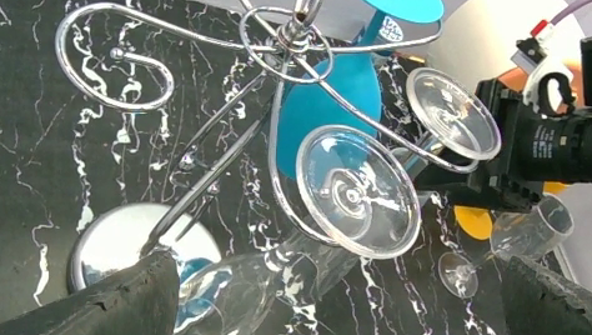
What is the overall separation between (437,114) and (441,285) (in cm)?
45.8

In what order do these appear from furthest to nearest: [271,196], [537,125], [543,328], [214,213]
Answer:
1. [271,196]
2. [214,213]
3. [537,125]
4. [543,328]

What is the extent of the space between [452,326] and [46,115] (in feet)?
1.75

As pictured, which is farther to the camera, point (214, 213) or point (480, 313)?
point (480, 313)

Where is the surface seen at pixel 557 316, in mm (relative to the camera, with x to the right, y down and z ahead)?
(53, 30, 103)

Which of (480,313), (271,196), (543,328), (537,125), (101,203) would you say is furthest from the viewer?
(480,313)

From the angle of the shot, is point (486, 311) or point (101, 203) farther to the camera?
point (486, 311)

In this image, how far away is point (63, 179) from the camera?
0.56 metres

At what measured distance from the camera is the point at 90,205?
551 millimetres

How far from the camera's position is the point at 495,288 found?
742 millimetres

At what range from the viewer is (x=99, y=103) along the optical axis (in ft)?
2.05

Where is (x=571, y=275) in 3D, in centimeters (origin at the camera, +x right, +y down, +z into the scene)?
(47.5, 18.6, 87.8)

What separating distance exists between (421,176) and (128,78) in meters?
0.37

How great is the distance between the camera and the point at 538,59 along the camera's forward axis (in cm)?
48.3

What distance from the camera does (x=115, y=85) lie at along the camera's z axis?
0.65 m

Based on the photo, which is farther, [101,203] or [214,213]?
[214,213]

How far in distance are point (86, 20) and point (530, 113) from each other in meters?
0.52

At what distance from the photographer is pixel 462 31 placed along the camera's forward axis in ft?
2.56

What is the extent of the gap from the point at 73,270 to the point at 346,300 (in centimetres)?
29.4

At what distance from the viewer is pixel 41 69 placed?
0.61 meters

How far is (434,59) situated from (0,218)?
2.062 feet

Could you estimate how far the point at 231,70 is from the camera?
748 mm

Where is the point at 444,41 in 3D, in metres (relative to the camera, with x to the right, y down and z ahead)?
(0.228, -0.191, 0.820)
